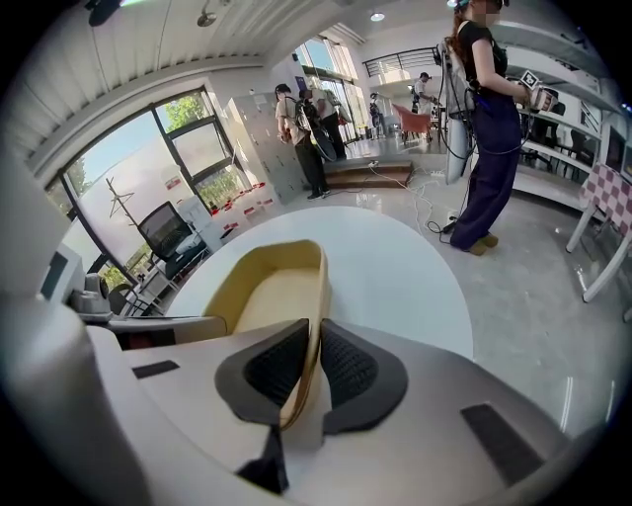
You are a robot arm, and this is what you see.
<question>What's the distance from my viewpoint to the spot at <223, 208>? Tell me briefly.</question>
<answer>About 180cm from the camera.</answer>
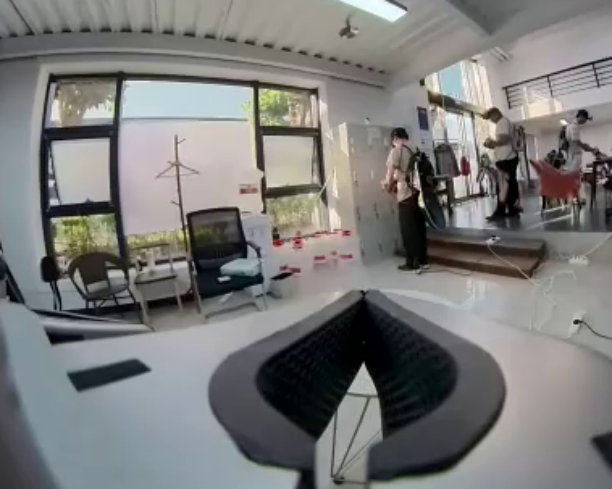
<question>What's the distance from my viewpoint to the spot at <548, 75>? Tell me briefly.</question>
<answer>About 299cm from the camera.</answer>
